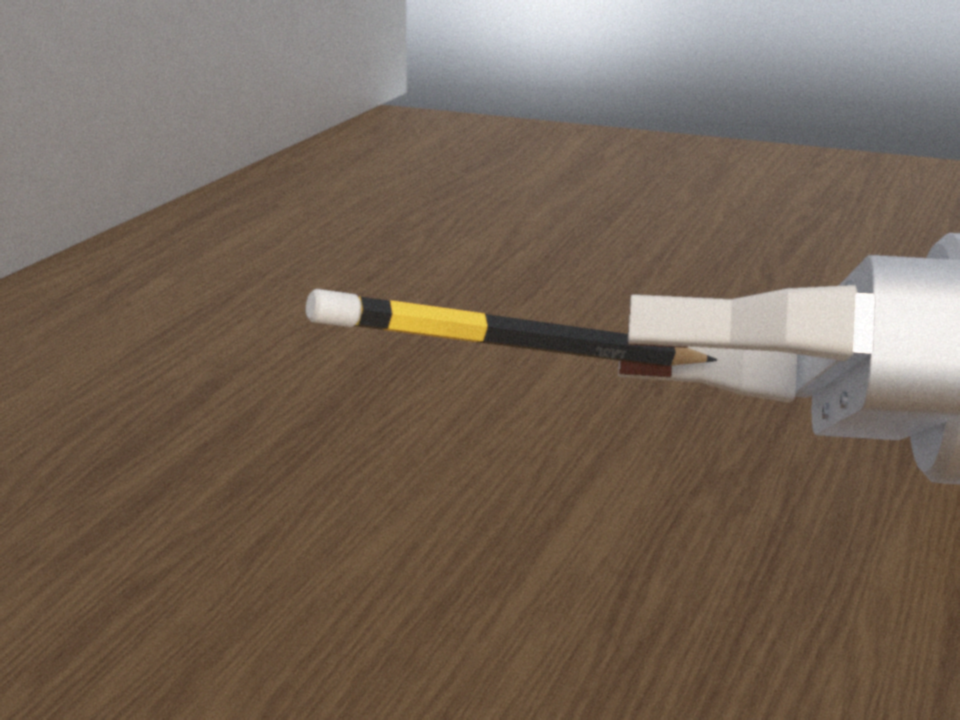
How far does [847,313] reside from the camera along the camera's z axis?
45.3 cm

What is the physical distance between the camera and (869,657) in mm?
2307

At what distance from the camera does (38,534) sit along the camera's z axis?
2599 mm

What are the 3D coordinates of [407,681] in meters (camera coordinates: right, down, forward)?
(-0.091, 0.402, 2.235)

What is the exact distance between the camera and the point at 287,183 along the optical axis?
4405 mm

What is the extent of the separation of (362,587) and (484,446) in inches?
20.35

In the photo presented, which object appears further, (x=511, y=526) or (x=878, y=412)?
(x=511, y=526)

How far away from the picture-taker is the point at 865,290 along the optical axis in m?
0.48

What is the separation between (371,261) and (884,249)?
1.14 meters

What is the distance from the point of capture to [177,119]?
421.9 centimetres

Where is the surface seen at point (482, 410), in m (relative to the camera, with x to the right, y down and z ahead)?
(0.004, 0.087, 3.063)

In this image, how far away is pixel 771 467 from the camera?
285.9 cm

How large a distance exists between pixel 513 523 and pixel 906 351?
7.249 ft

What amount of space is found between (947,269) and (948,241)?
0.136 feet

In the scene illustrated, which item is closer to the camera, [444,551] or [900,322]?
[900,322]

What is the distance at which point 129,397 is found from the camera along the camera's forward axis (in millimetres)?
3094

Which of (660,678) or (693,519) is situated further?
(693,519)
